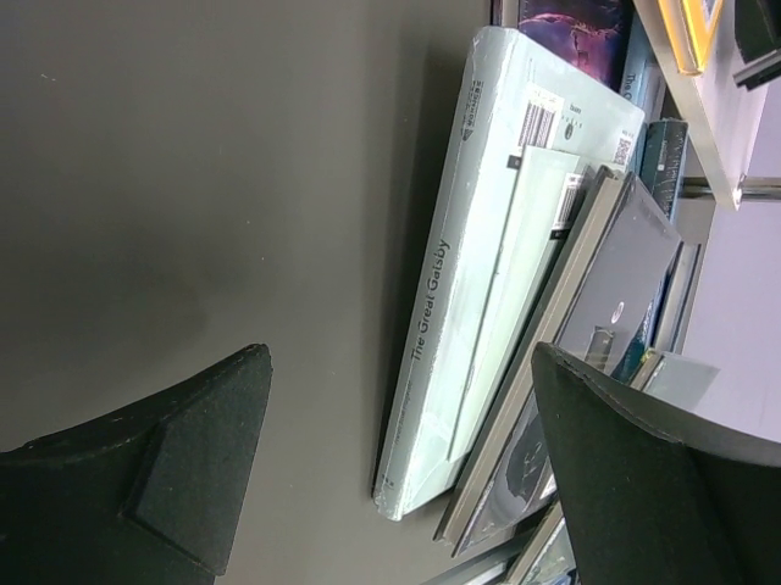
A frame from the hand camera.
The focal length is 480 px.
the book at (525, 98) depth - 18.4 cm.
lateral correction for the book at (525, 98) - Right.
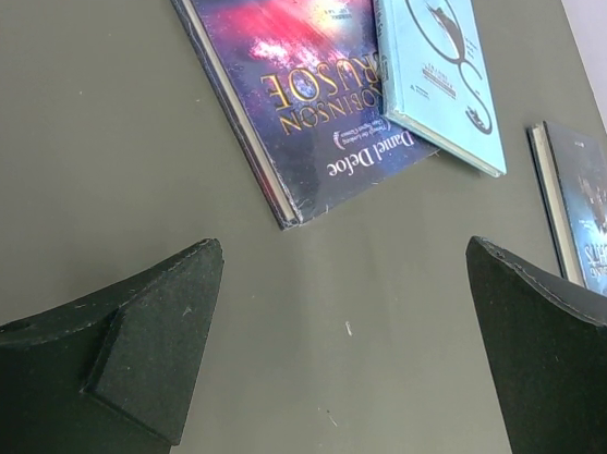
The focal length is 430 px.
the starry book at (594, 252) depth - 43.4 cm.
lateral correction for the starry book at (594, 252) - Right.
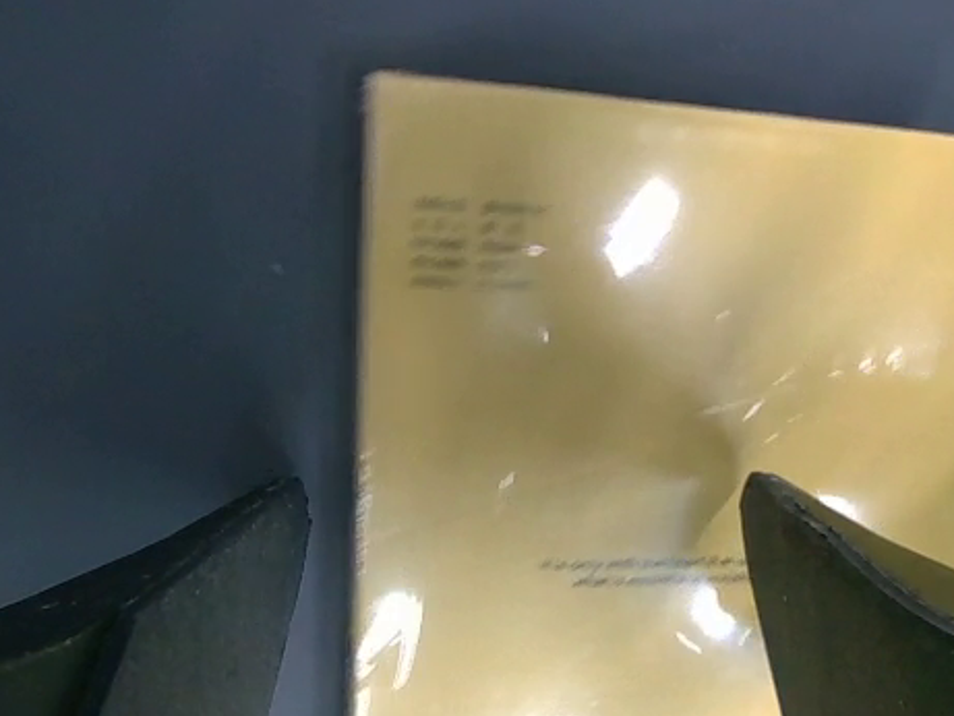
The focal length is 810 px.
the book at (636, 305) depth - 13.9 cm.
lateral correction for the book at (636, 305) - Right.
